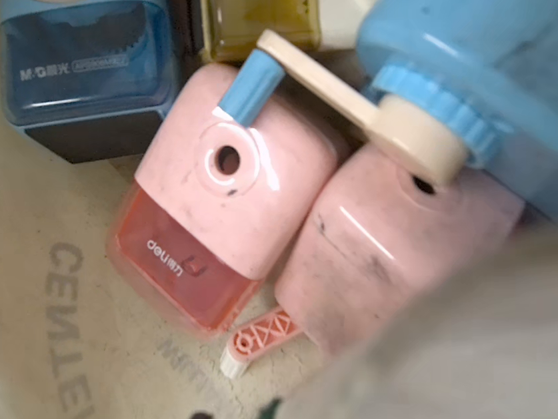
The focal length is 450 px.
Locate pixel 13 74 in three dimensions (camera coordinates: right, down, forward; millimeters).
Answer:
(-76, -36, 120)

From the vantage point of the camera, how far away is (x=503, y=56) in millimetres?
89

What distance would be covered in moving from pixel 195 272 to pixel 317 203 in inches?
1.52

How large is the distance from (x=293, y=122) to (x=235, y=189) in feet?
0.074

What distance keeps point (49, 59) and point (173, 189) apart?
50 mm

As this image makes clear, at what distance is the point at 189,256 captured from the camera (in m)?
0.125

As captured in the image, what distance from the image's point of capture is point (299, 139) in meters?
0.119

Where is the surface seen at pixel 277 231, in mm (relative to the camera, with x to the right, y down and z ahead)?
(-1, 5, 122)

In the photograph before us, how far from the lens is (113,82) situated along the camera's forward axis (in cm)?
12.4

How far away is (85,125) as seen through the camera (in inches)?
4.96

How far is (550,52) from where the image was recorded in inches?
3.43

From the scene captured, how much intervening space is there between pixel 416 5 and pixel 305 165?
0.043 m

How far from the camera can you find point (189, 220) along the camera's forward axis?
122 millimetres

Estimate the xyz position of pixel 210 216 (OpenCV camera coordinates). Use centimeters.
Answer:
(-1.9, 0.1, 12.1)

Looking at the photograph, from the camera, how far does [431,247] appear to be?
0.111 meters

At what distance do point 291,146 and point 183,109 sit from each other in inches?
1.24

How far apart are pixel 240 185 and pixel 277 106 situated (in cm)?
2.2

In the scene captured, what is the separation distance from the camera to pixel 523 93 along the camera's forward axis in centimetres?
8.8
